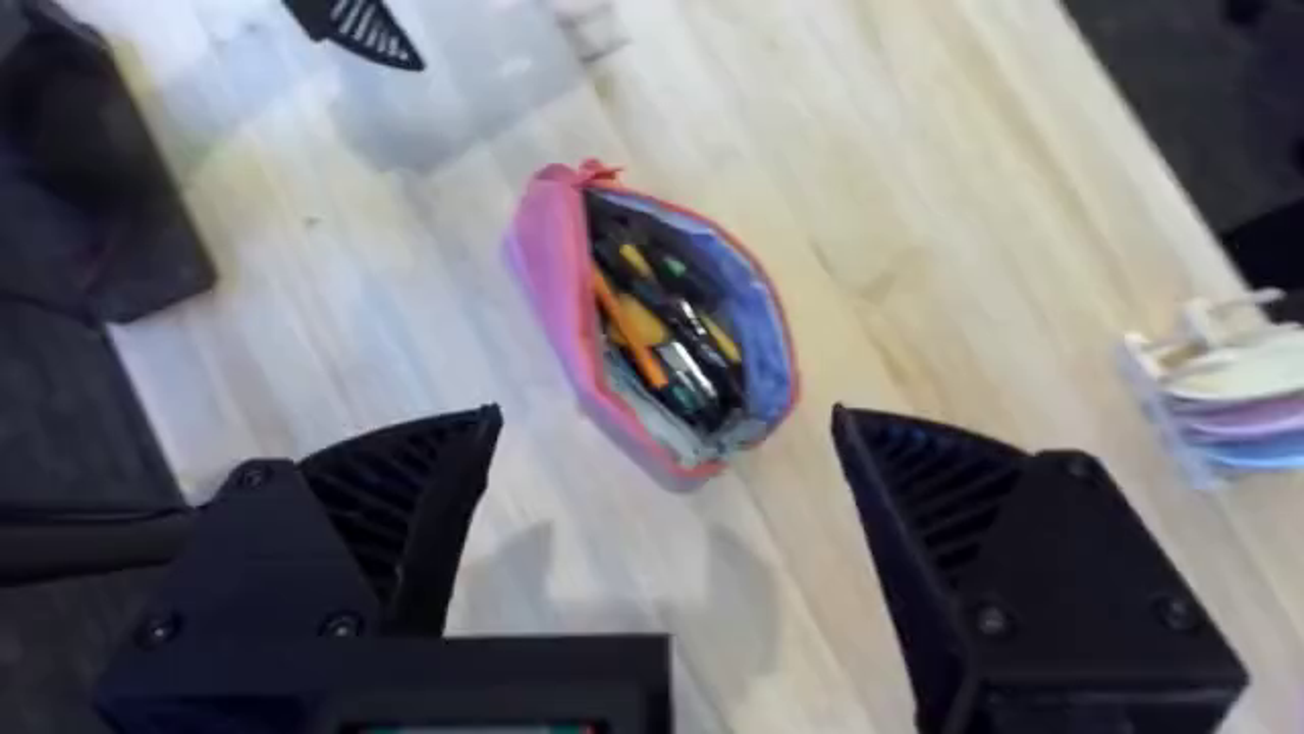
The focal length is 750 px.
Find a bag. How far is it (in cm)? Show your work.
Location: (573, 200)
Edge pixels: (583, 166), (733, 451)
Size in pixels = √((733 − 583)² + (451 − 166)²) = 322 px
Physical size ≈ 20.0 cm
Depth = focal length × physical size ÷ size in pixels = 750 × 20.0 ÷ 322 = 46.6 cm
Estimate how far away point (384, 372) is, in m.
0.488
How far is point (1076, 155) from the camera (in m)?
0.608
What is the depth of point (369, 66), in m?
0.529
